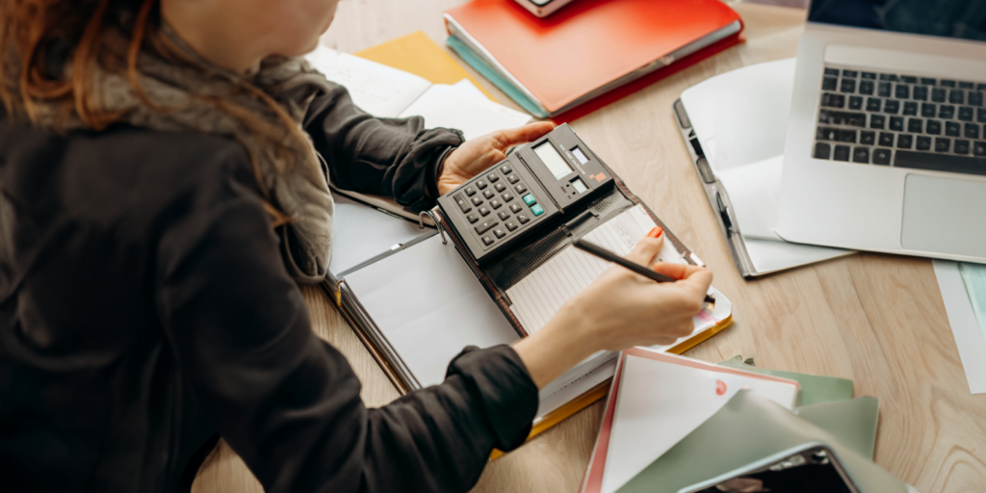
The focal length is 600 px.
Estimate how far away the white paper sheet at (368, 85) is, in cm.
89.8
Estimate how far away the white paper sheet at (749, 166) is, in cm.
79.2
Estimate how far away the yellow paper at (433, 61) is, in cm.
94.0
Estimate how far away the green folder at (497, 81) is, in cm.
90.7
